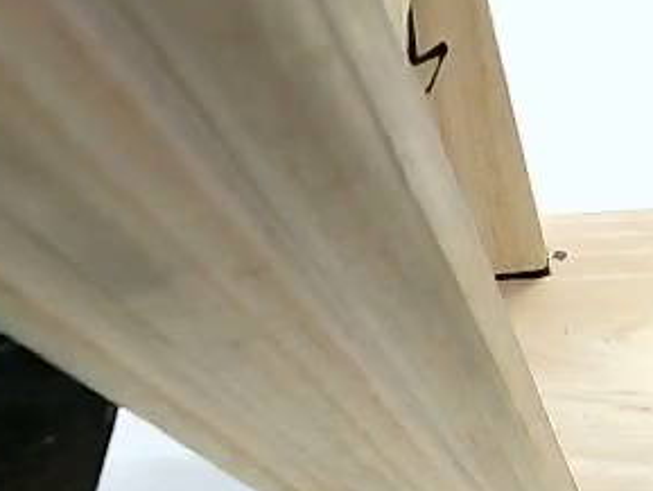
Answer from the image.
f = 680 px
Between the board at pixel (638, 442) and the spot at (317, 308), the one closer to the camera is the spot at (317, 308).
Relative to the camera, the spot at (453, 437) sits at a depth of 81 mm.
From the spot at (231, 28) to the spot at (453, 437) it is 56 mm.
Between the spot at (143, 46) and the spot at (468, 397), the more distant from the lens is the spot at (468, 397).
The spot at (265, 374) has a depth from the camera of 65 mm.
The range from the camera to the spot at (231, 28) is 43 mm.
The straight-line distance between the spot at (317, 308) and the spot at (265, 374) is 10 mm.
